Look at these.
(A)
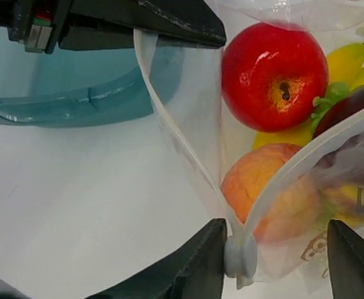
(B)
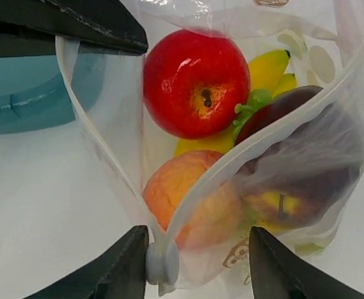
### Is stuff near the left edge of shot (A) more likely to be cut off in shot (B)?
yes

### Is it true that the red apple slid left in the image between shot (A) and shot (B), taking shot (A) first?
yes

